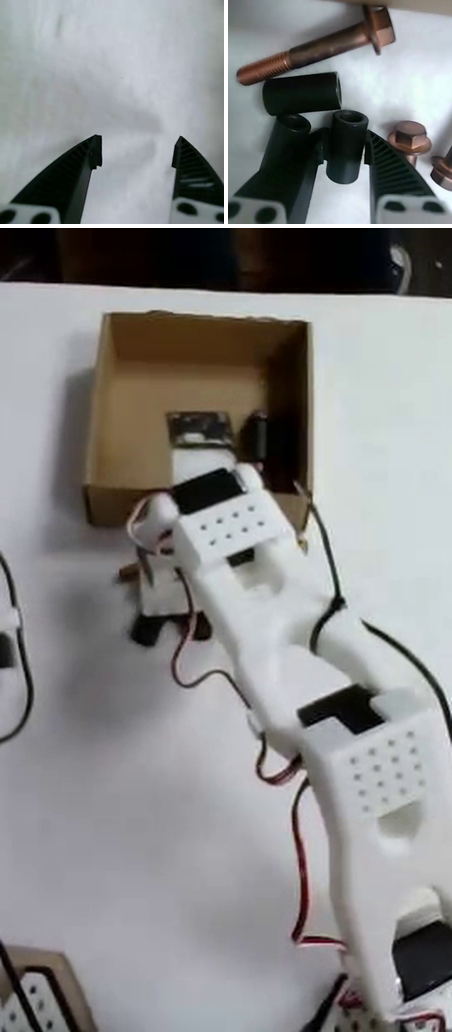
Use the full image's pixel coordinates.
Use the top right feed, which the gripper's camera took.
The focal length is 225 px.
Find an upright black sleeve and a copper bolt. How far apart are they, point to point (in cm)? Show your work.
Upright black sleeve: pixel (346, 145), depth: about 12.3 cm
Copper bolt: pixel (323, 46), depth: about 11.2 cm
Gap in the image plane: about 5.3 cm
Depth gap = 12.3 - 11.2 = 1.1 cm
Distance = sqrt(gap in the image plane^2 + depth gap^2) = sqrt(5.3^2 + 1.1^2) = 5.4 cm
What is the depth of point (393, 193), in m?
0.084
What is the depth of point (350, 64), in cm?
12.4
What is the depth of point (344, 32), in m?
0.110
